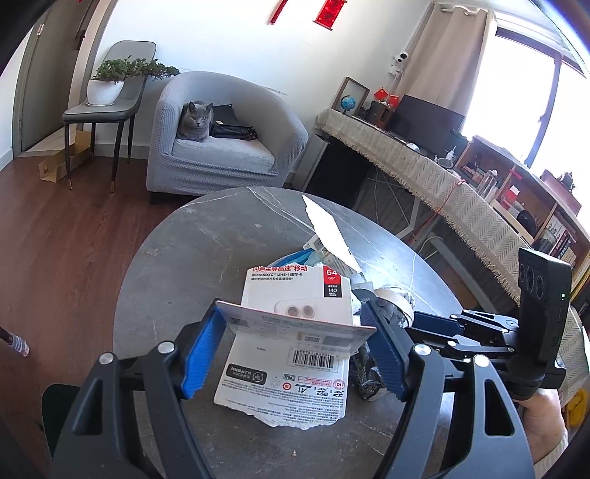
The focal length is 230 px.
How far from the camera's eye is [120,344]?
0.103 meters

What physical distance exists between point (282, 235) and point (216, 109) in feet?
3.834

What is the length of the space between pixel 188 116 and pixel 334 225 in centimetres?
83.1

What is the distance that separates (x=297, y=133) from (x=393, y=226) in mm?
948

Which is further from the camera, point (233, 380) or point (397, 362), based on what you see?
point (233, 380)

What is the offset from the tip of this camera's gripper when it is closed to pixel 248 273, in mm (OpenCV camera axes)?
(-32, -13, 34)

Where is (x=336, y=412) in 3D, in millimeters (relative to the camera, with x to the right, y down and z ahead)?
(24, 94, 99)

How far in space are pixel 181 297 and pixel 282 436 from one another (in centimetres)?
12.2

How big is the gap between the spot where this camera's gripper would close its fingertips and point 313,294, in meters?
0.023

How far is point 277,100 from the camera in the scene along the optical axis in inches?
43.32

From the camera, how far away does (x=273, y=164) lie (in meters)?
1.033

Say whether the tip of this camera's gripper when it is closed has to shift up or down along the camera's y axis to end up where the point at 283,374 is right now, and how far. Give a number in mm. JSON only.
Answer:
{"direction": "down", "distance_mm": 41}

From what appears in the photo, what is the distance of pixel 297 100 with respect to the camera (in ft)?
4.542

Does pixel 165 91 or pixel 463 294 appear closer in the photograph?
pixel 165 91

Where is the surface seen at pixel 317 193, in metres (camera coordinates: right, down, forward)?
(0.186, -0.377, 1.669)

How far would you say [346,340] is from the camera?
107mm

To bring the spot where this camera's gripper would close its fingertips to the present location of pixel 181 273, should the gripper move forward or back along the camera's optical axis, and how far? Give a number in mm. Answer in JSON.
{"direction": "forward", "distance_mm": 39}

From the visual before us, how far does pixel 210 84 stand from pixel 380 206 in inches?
56.22

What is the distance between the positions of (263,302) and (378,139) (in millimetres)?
1235

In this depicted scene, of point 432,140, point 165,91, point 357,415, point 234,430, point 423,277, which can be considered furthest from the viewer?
point 432,140

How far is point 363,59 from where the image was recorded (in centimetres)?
123.8

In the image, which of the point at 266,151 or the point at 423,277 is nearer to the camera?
the point at 423,277

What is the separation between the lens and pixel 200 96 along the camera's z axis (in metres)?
0.981

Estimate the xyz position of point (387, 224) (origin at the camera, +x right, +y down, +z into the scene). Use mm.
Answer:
(683, -141, 1530)

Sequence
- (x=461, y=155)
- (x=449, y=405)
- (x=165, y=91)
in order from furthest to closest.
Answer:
(x=461, y=155) → (x=165, y=91) → (x=449, y=405)

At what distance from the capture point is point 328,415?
0.321ft

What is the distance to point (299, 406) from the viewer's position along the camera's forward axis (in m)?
0.102
